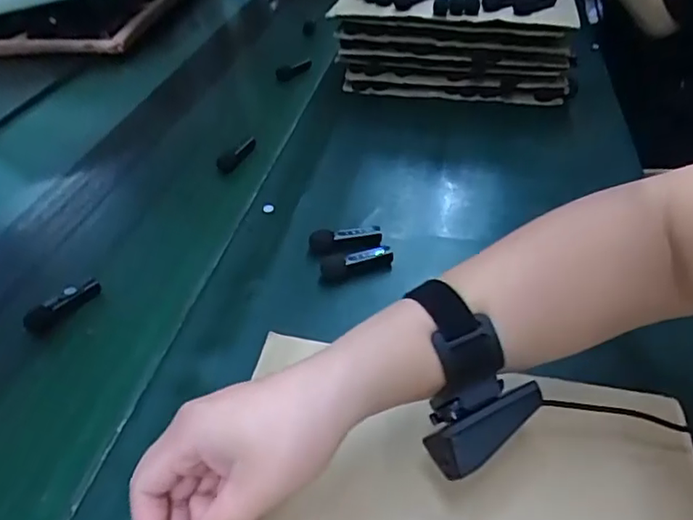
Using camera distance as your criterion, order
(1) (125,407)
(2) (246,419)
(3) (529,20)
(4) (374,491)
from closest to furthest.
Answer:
(2) (246,419) → (4) (374,491) → (1) (125,407) → (3) (529,20)

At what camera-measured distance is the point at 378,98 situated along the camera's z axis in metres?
0.793

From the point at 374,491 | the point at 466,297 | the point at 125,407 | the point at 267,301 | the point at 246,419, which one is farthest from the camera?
the point at 267,301

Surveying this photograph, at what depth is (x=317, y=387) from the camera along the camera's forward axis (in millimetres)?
290

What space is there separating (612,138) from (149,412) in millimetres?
691

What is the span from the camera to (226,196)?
0.628m

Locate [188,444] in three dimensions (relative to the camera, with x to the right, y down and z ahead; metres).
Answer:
(-0.076, 0.088, 0.278)

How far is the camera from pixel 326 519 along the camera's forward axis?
1.086 feet

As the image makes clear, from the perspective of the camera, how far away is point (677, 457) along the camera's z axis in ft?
1.185

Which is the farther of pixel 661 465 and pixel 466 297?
pixel 661 465

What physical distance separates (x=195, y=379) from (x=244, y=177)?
0.284m

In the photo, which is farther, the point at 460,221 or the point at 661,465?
the point at 460,221

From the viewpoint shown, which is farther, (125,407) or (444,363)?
(125,407)

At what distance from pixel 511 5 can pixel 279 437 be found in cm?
62.2

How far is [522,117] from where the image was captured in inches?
30.17

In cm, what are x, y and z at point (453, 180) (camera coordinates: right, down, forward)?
(12.1, -9.0, 65.2)

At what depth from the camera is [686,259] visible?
0.299m

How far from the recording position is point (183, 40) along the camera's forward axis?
1.298m

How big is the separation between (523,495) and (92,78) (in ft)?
3.216

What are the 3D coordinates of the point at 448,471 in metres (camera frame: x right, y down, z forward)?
(0.056, 0.117, 0.318)

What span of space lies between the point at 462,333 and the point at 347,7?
547 millimetres

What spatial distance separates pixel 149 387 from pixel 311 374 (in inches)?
7.16

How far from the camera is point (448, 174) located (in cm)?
66.5
